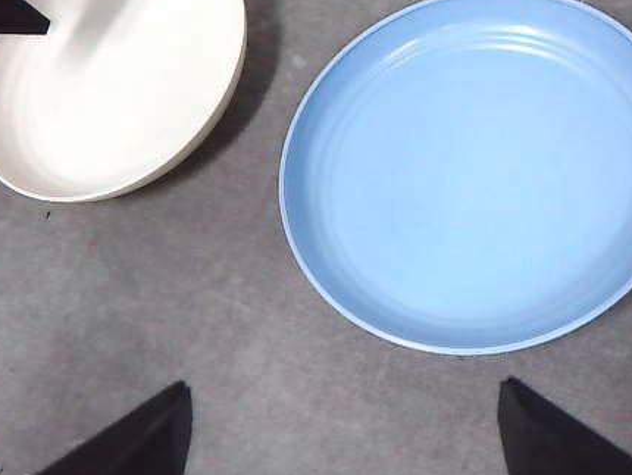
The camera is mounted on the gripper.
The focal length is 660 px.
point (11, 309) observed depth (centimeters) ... 42
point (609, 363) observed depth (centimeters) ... 30
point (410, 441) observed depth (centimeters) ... 31
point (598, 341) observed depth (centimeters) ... 30
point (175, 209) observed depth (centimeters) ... 41
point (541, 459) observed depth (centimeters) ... 10
